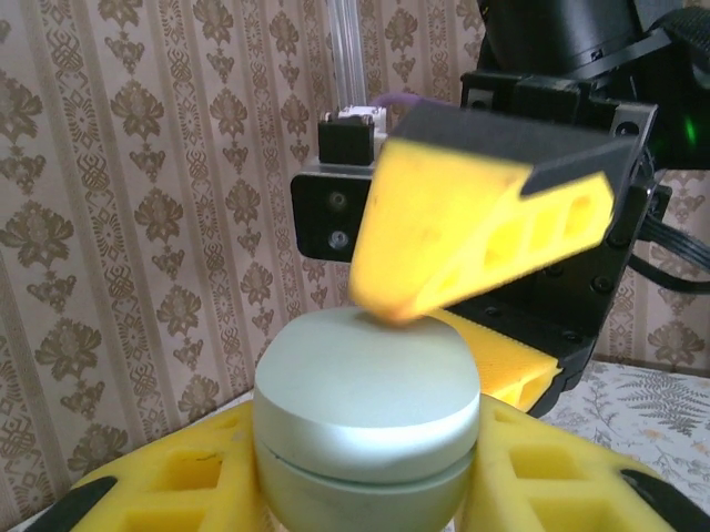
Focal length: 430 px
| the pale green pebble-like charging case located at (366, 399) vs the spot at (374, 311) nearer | The pale green pebble-like charging case located at (366, 399). |
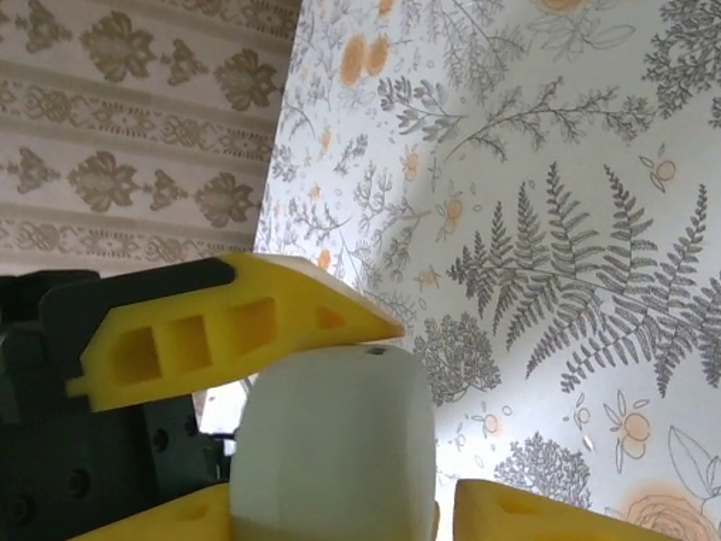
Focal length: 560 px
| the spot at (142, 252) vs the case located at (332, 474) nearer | The case located at (332, 474). |
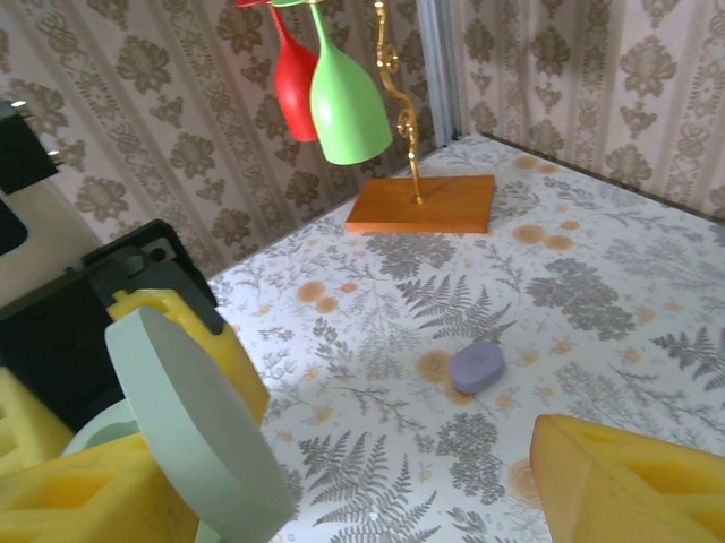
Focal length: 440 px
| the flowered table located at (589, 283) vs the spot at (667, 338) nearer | The spot at (667, 338). |
